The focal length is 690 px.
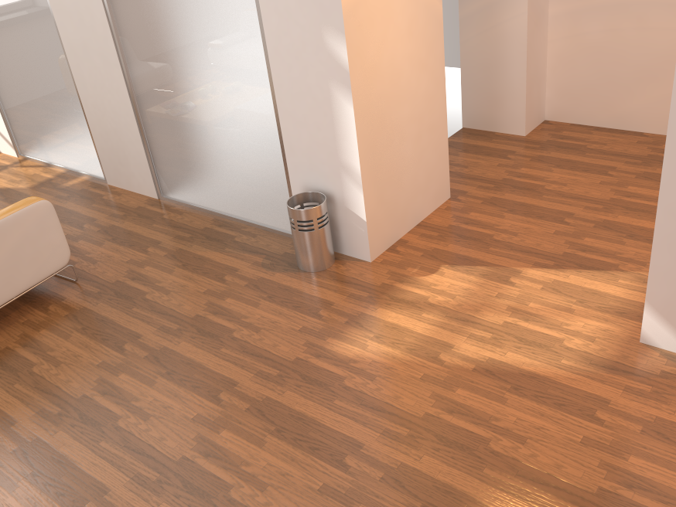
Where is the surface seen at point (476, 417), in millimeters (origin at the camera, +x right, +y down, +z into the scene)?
(630, 746, 3115)

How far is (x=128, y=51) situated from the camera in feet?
16.2

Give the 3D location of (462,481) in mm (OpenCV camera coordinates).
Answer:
(510, 938, 2818)

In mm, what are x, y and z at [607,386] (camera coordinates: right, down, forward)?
(1250, 615, 3186)

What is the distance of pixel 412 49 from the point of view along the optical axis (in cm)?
418

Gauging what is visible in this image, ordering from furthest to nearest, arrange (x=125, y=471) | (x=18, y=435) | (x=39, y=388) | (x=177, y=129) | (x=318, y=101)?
(x=177, y=129), (x=318, y=101), (x=39, y=388), (x=18, y=435), (x=125, y=471)

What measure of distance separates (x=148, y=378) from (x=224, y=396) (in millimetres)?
480

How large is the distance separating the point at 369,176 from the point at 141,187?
2388 millimetres

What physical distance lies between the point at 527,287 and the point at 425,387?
1.01 meters

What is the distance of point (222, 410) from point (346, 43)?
201 centimetres

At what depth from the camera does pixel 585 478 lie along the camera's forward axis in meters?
2.76

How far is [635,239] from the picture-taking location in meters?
4.23

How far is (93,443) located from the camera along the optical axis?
3.27m

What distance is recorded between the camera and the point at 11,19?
5.74 meters

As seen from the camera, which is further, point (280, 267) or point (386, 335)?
point (280, 267)

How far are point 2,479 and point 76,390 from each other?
23.4 inches

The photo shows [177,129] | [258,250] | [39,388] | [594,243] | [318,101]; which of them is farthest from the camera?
[177,129]

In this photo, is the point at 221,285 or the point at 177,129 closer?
the point at 221,285

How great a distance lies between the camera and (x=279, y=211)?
4.73 metres

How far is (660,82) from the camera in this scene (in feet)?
17.4

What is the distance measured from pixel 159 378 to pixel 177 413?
1.04 ft

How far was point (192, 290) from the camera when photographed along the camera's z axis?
4335 mm

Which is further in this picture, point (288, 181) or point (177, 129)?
point (177, 129)
